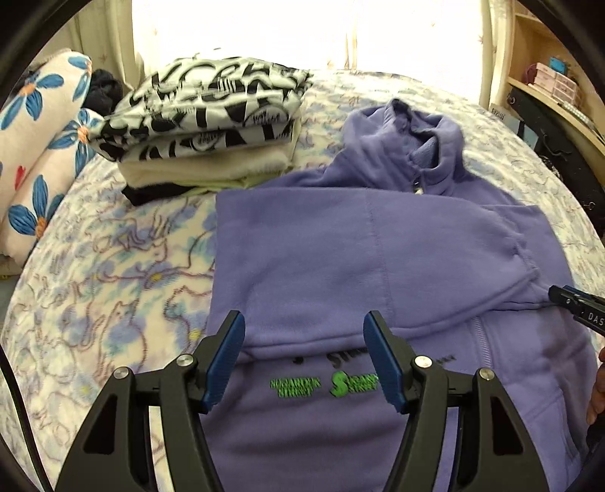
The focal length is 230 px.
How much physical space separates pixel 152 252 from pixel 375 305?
25.5 cm

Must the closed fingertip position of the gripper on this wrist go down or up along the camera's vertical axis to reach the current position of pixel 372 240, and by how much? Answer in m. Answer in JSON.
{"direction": "up", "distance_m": 0.051}

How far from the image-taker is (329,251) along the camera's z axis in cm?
20.6

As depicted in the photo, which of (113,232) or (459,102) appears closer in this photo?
(113,232)

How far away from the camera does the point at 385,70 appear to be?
2.719 ft

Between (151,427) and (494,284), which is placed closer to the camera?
(151,427)

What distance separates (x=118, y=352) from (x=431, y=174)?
0.427m

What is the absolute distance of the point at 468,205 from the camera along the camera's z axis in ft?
0.756

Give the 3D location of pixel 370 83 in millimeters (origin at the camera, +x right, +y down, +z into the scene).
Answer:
(252, -634, 649)

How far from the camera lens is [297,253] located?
20.9 centimetres

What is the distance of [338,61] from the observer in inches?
33.12

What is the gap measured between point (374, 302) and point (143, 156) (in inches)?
12.56

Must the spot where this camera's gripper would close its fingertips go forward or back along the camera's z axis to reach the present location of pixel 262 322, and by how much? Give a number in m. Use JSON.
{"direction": "forward", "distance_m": 0.044}

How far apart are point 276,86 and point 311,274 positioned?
25.7 cm

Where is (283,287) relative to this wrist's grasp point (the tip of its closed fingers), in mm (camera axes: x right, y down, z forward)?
(-15, -10, 62)

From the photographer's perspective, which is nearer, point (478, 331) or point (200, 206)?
point (478, 331)

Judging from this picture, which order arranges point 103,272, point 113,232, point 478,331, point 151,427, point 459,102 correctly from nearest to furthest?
1. point 151,427
2. point 478,331
3. point 103,272
4. point 113,232
5. point 459,102

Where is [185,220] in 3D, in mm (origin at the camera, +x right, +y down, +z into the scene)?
(-152, -47, 275)

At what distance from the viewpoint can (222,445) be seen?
0.115 m

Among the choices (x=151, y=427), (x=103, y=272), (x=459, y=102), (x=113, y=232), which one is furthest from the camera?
(x=459, y=102)

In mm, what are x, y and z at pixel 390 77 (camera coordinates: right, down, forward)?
(379, -758, 713)

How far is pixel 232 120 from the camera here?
0.712 feet

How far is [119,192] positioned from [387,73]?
3.551ft

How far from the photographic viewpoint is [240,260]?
20.8cm

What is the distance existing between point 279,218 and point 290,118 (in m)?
0.124

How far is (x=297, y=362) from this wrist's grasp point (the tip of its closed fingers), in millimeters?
48

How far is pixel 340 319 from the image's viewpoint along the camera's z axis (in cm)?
17.1
